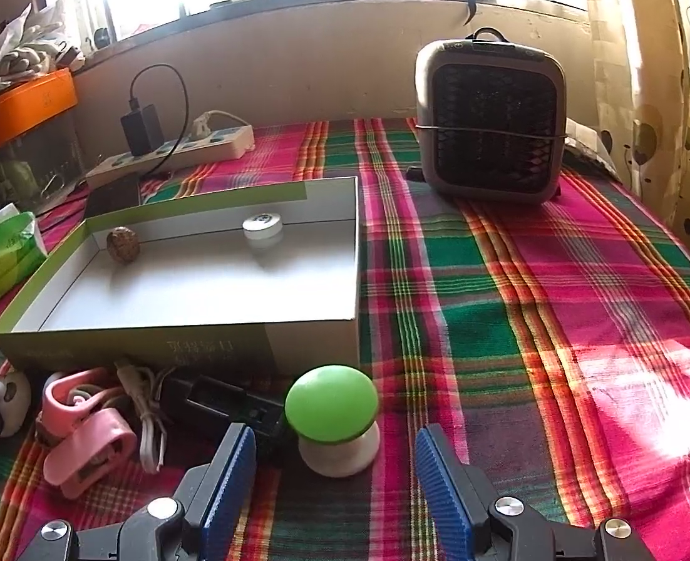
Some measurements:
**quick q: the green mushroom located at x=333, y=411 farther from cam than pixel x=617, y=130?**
no

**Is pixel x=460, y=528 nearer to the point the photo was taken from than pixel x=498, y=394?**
yes

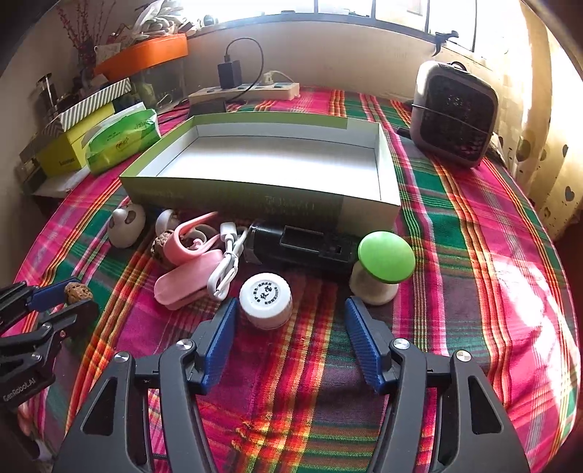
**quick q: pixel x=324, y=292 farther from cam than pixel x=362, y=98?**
no

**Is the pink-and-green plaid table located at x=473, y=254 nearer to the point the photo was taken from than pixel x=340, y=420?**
no

